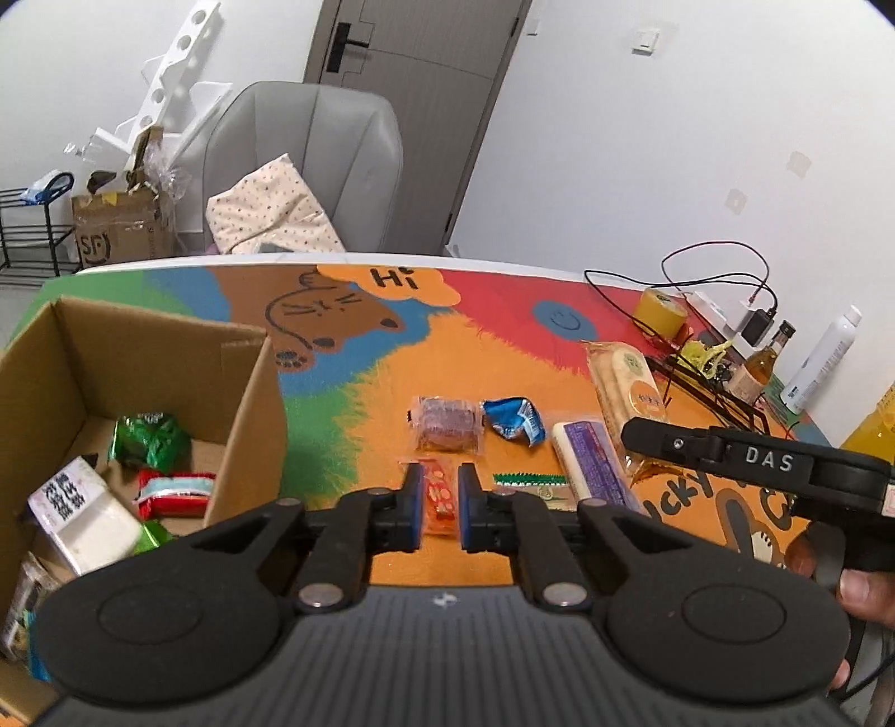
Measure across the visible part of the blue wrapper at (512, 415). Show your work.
Actual span ~ 3.4 cm
Edges: (510, 398), (516, 440)
Apparent span = sqrt((516 - 510)**2 + (440 - 398)**2) = 42 px
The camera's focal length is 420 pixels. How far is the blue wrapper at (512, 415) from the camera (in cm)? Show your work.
Distance from the camera = focal length * actual span / apparent span = 420 * 3.4 / 42 = 34.0 cm
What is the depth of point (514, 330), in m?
0.466
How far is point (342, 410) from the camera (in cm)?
31.1
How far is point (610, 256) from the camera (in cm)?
116.2
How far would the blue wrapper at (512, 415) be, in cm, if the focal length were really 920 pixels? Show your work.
Distance from the camera = focal length * actual span / apparent span = 920 * 3.4 / 42 = 74.5 cm
